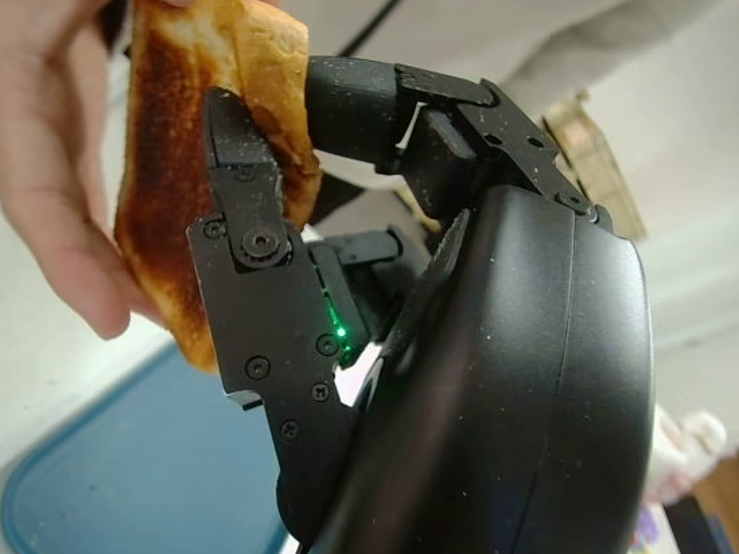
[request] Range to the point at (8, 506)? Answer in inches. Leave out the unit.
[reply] 8
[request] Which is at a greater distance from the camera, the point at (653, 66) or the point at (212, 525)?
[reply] point at (653, 66)
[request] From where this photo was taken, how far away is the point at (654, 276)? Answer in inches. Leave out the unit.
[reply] 130
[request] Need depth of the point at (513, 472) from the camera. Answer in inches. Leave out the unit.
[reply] 2
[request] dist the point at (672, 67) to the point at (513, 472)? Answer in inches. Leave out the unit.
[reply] 132
